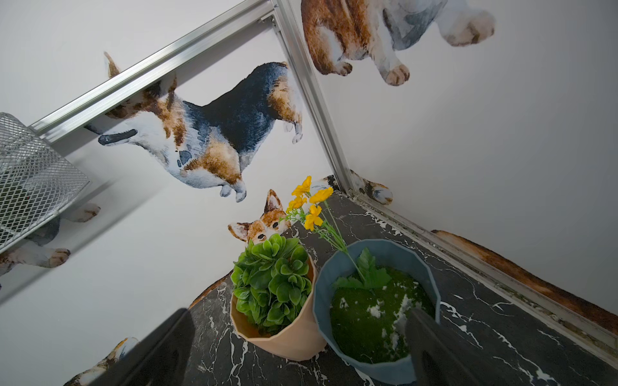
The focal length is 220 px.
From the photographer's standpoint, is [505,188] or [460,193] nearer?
[505,188]

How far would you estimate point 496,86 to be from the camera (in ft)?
0.69

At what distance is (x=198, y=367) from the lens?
412 millimetres

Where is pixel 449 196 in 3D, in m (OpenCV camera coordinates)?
(0.237, 0.001, 0.343)

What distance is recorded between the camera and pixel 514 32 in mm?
180

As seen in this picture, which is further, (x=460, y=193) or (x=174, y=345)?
(x=460, y=193)

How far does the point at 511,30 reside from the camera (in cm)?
18.1

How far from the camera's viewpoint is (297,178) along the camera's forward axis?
568 millimetres

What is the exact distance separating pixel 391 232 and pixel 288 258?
0.24 meters

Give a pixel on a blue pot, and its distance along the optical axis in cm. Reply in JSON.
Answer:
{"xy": [371, 369], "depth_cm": 19.6}

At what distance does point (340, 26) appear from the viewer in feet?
1.08

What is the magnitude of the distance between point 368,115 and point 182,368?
0.40 m

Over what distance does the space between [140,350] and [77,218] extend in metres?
0.50

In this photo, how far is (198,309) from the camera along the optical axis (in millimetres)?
518

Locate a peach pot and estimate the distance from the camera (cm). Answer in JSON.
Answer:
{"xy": [277, 346], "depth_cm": 26.9}

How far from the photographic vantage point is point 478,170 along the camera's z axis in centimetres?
27.5

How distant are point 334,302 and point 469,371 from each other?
0.25m

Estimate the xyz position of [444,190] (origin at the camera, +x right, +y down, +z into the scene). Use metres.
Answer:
(0.231, -0.008, 0.343)

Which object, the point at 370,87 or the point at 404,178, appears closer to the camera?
the point at 370,87
